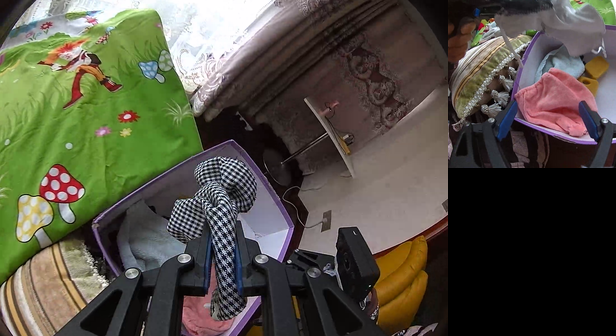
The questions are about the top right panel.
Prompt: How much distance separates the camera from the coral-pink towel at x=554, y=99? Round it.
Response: 8 inches, roughly.

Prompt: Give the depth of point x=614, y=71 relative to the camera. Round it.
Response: It's 8 inches away.

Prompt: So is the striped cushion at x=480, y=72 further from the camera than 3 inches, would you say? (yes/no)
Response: Yes.

